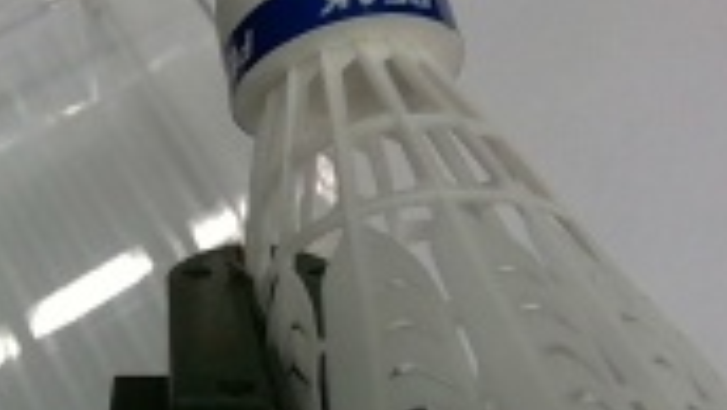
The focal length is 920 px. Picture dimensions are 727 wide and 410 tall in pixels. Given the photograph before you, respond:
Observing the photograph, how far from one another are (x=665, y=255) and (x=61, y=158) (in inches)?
6.36

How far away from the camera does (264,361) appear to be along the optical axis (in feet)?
0.289

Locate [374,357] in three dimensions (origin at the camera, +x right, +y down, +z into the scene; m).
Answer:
(0.001, 0.013, 0.078)

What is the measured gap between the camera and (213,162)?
250 mm

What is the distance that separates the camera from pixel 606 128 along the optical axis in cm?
27.0

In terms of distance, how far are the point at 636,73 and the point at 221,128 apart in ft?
0.376

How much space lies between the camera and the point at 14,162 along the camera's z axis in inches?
9.52

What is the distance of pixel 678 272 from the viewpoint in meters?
0.257

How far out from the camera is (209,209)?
245 millimetres

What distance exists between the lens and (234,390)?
0.083m

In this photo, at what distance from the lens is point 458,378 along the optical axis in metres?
0.078

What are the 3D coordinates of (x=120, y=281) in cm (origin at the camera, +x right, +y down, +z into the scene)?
(-6.4, 2.0, 23.4)

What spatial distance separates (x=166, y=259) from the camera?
238mm

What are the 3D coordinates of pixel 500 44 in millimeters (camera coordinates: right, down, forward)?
(36, -44, 275)
